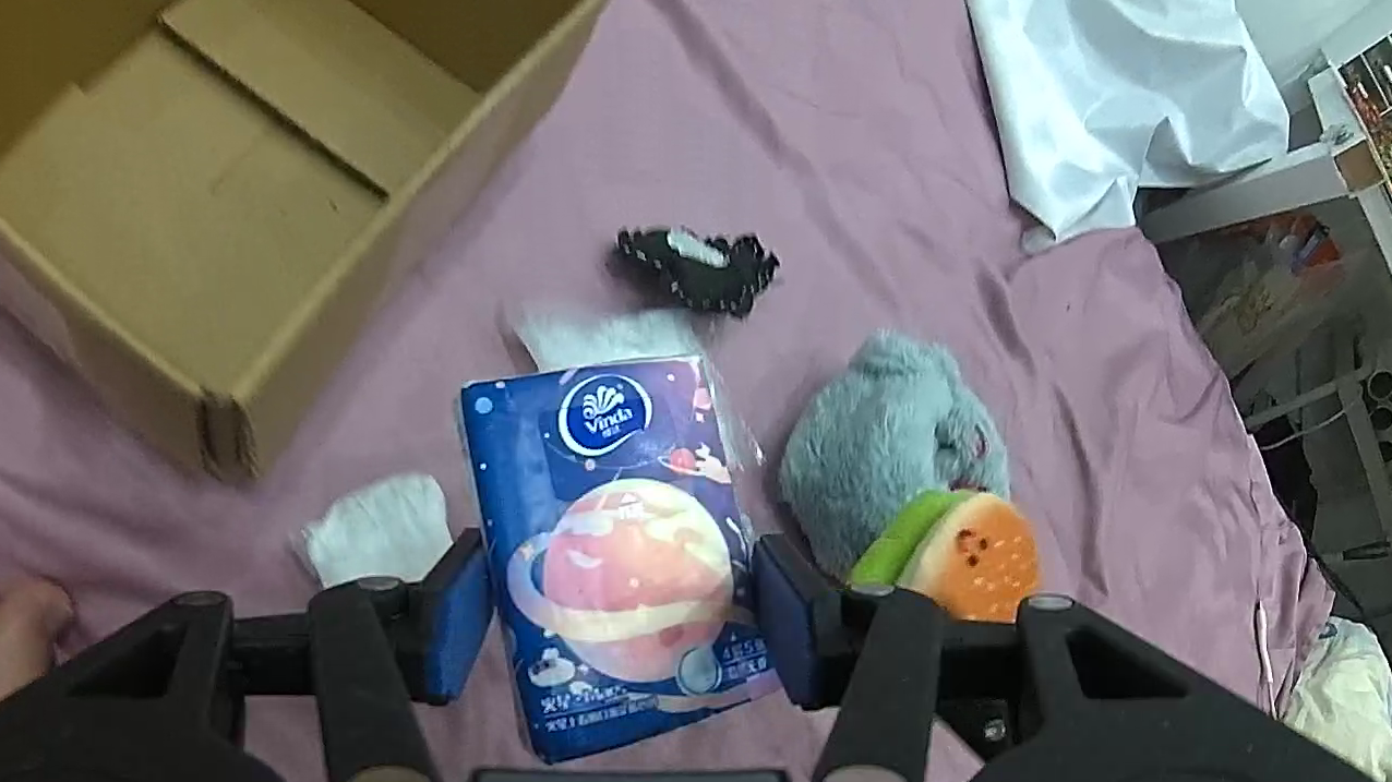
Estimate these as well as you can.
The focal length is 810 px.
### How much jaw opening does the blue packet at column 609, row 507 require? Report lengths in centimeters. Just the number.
4.5

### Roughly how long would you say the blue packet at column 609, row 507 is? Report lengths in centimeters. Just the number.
6.5

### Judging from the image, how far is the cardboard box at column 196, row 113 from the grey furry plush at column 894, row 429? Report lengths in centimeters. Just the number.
27.9

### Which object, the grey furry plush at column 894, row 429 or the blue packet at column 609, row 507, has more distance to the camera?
grey furry plush

